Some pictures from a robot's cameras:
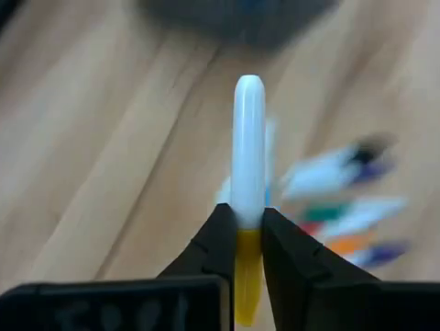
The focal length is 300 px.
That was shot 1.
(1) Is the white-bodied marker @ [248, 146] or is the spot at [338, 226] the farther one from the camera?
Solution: As for the white-bodied marker @ [248, 146] and the spot at [338, 226], the farther away is the spot at [338, 226].
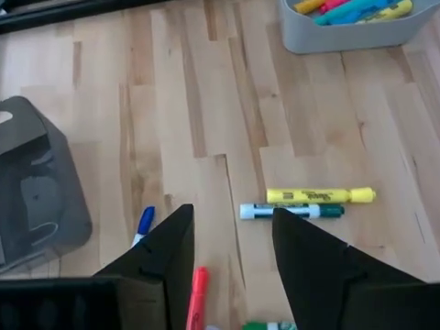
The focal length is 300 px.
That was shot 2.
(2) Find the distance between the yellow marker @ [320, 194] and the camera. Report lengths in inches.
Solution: The distance between the lens and the yellow marker @ [320, 194] is 13.9 inches.
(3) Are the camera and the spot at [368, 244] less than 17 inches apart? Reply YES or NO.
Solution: YES
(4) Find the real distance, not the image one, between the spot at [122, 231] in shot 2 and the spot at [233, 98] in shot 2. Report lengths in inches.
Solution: From the spot at [122, 231] in shot 2 to the spot at [233, 98] in shot 2 it is 9.2 inches.
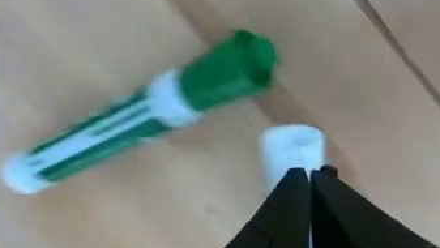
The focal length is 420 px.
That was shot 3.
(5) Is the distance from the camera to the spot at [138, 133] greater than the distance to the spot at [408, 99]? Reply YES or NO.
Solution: YES
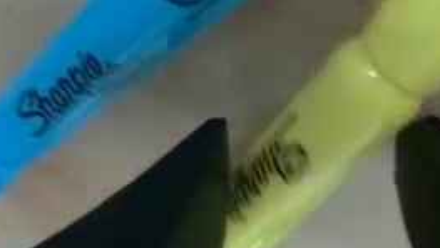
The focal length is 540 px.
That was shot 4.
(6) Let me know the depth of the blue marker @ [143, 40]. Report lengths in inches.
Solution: The scene depth at the blue marker @ [143, 40] is 3.4 inches.
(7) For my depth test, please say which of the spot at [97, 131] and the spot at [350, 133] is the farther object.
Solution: From the camera's viewpoint, the farther of the spot at [97, 131] and the spot at [350, 133] is the spot at [97, 131].
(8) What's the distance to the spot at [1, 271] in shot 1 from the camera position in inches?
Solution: The z-distance from the camera to the spot at [1, 271] in shot 1 is 7.4 inches.
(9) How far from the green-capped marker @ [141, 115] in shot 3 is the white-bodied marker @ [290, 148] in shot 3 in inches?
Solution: Straight-line distance, the white-bodied marker @ [290, 148] in shot 3 to the green-capped marker @ [141, 115] in shot 3: 1.8 inches.
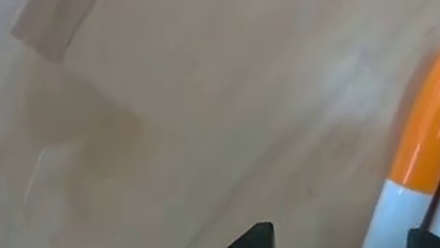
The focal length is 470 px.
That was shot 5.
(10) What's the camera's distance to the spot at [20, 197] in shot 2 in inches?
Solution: By my estimate, the spot at [20, 197] in shot 2 is 15.7 inches from the camera.
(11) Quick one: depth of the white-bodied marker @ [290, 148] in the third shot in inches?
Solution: The white-bodied marker @ [290, 148] in the third shot lies at roughly 5.0 inches from the camera.
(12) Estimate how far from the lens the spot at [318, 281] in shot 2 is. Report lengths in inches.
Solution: From the lens, the spot at [318, 281] in shot 2 is about 2.8 inches away.
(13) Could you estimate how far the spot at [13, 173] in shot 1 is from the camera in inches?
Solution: Relative to the camera, the spot at [13, 173] in shot 1 sits at a depth of 7.6 inches.
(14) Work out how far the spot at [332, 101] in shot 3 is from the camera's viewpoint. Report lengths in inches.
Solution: The depth of the spot at [332, 101] in shot 3 is 4.8 inches.
